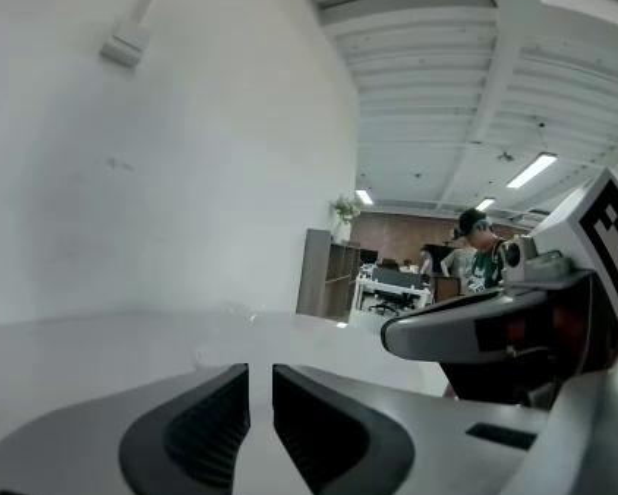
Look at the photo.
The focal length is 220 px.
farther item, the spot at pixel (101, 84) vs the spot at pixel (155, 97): The spot at pixel (155, 97)
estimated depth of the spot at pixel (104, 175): 11.9 inches
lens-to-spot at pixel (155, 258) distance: 16.9 inches
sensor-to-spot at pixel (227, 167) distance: 23.8 inches
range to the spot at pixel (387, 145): 111.1 inches
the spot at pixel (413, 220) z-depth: 174.7 inches
